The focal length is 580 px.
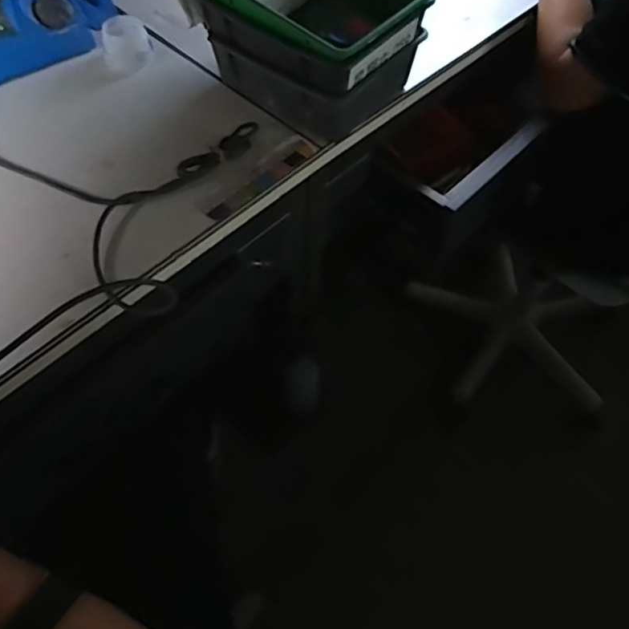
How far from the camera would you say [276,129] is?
1.894 feet

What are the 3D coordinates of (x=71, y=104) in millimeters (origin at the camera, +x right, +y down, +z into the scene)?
(-261, -227, 603)

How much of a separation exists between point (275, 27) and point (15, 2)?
0.987 ft

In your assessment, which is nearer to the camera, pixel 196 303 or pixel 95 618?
pixel 95 618

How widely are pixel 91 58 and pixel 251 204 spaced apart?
0.931 ft

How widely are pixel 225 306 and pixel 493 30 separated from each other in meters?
0.476

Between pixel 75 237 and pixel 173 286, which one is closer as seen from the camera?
pixel 75 237

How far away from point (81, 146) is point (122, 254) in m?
0.155

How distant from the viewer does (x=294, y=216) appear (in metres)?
0.651

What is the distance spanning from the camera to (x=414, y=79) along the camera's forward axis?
2.065 ft

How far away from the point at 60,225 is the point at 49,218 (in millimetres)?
18

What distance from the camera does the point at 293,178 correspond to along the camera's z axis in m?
0.567

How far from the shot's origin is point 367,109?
58.7 centimetres

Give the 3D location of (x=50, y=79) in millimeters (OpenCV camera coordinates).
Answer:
(-293, -263, 623)

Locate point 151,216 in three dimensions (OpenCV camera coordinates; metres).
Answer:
(-0.147, -0.091, 0.519)

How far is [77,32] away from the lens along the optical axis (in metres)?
0.627

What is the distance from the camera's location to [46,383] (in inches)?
20.07

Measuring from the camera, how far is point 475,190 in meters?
0.684

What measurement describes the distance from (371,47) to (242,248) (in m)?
0.241

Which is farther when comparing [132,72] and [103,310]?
[132,72]

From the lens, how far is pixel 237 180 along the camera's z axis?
1.776 feet

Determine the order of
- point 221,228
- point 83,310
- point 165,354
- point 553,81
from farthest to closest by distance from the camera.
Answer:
point 553,81, point 165,354, point 221,228, point 83,310

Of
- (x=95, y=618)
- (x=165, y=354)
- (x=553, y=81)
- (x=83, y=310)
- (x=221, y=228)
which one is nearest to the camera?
(x=95, y=618)
